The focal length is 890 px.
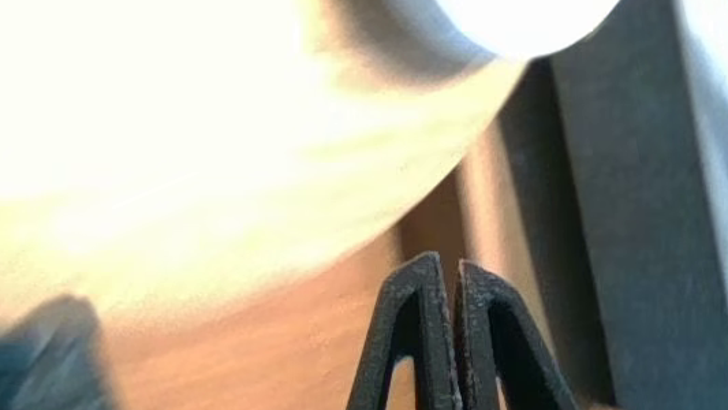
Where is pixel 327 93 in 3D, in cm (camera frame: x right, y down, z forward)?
(-1.2, -3.7, 30.3)

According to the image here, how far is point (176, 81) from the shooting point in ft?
0.941

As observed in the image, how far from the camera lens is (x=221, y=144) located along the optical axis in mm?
292

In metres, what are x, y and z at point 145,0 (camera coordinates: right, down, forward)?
(-0.068, -0.062, 0.283)

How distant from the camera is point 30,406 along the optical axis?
1.148 feet

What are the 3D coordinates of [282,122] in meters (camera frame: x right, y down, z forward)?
(-0.027, -0.027, 0.298)

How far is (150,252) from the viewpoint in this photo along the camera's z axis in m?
0.284

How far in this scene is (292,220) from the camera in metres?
0.299

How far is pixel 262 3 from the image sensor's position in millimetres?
297

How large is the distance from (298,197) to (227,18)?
6.1cm

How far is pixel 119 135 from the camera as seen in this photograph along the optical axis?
0.281m

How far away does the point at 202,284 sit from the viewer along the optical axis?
290 mm

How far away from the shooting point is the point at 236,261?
11.57 inches
